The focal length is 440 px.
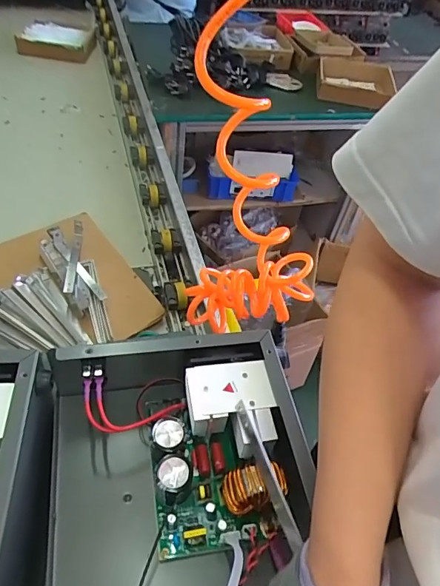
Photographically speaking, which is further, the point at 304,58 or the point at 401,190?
the point at 304,58

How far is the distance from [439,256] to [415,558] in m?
0.179

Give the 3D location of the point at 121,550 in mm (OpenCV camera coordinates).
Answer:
(-158, 415, 715)

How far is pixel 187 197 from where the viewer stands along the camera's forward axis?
1412 mm

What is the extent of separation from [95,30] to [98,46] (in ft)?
0.341

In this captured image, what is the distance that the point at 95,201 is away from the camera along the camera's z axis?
3.492ft

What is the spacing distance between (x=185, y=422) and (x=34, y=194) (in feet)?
2.899

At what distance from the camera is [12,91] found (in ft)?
4.023

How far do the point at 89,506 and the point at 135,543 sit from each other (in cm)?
10.2

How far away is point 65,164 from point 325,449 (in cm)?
101.3

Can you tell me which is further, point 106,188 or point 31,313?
point 106,188

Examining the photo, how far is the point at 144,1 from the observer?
1753mm

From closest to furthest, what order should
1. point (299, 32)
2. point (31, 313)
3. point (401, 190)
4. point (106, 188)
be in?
point (401, 190) → point (31, 313) → point (106, 188) → point (299, 32)

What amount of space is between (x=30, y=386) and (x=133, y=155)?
75.9 centimetres

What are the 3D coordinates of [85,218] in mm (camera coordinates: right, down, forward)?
(-270, -149, 892)

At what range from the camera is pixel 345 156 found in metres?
0.267

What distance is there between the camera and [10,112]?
3.825ft

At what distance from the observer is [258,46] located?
4.389 ft

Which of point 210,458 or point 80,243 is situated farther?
point 80,243

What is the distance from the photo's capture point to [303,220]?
1657mm

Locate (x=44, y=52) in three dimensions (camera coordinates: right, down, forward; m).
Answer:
(-0.546, -0.752, 1.387)

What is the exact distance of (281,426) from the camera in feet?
1.355

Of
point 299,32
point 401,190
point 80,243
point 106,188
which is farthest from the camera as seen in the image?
point 299,32
